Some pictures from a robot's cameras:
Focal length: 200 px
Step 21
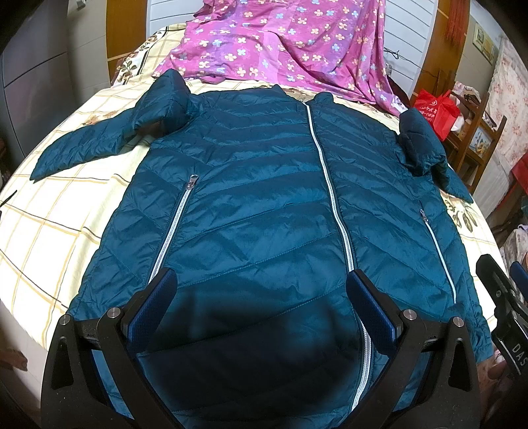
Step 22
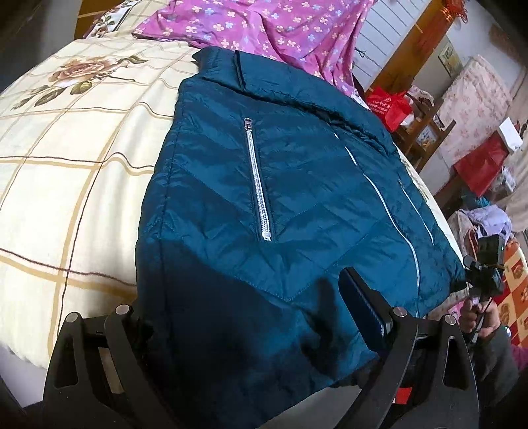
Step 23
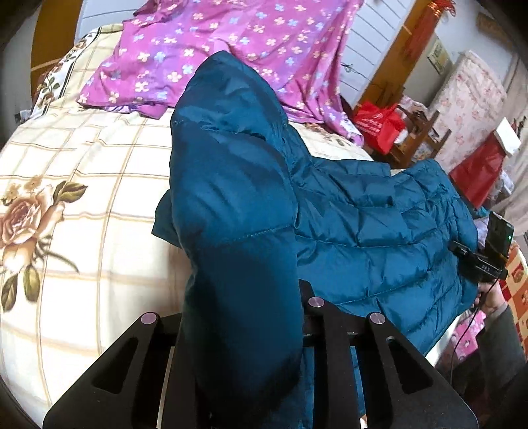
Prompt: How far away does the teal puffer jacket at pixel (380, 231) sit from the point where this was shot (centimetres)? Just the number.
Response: 18.6

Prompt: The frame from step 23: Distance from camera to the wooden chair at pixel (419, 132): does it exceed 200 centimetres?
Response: No

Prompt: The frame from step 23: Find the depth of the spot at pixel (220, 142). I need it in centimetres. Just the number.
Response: 8.2

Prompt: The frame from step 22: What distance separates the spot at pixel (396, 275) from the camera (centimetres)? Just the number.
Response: 15.7

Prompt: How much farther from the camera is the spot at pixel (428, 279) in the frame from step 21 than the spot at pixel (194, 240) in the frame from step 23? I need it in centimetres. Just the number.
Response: 10.0

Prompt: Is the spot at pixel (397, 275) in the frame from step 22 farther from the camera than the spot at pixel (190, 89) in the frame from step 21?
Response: No

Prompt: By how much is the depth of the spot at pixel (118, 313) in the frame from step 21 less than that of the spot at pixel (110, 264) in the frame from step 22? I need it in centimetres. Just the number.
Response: 3.1

